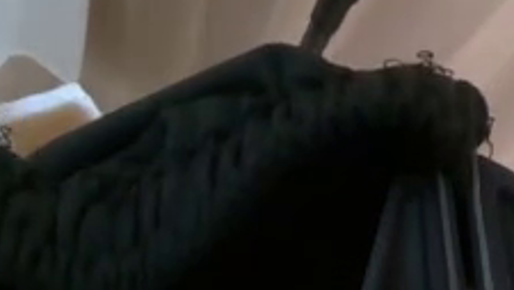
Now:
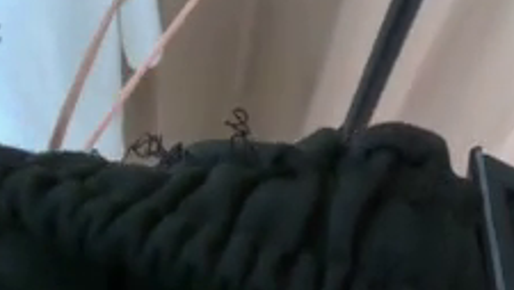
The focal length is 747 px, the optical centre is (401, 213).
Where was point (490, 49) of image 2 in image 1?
out of view
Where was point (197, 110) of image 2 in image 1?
out of view
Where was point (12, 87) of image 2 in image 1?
out of view
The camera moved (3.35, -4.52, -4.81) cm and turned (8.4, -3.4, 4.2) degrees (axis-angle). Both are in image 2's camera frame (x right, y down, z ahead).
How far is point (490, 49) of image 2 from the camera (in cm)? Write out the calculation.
Same point in image 1: out of view, so can't triangulate
Estimated depth ≈ 82.0 cm
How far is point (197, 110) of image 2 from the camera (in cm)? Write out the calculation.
Same point in image 1: out of view, so can't triangulate
Estimated depth ≈ 95.6 cm
